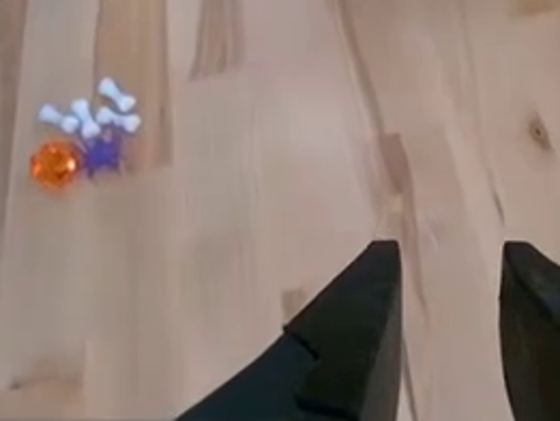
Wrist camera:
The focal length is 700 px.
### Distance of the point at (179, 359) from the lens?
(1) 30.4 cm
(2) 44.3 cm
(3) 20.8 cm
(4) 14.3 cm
(1) 30.4 cm

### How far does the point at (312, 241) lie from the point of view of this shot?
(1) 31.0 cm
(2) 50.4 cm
(1) 31.0 cm

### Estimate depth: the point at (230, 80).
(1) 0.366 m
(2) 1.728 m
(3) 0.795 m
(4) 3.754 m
(1) 0.366 m

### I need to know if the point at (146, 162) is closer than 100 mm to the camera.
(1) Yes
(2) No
(2) No

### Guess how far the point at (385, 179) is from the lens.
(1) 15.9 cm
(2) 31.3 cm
(2) 31.3 cm

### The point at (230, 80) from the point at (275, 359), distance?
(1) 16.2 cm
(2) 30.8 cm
(2) 30.8 cm

